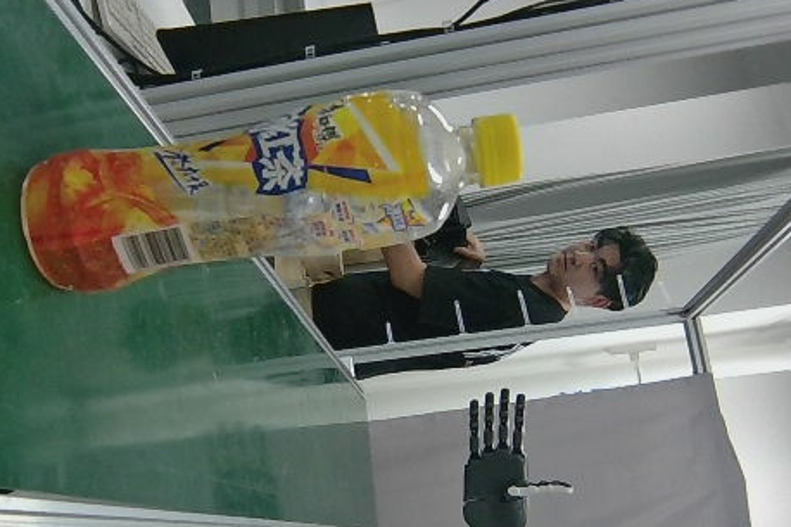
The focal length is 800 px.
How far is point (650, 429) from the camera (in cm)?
174.9
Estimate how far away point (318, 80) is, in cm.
72.6
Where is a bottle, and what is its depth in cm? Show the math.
Pixel: (367, 168)
Edges: (260, 127), (286, 254)
Span in pixels = √((286 − 260)² + (254 − 127)²) = 130 px
Real span ≈ 5.8 cm
Depth = focal length × real span ÷ span in pixels = 800 × 5.8 ÷ 130 = 35.7 cm
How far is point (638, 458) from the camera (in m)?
1.739
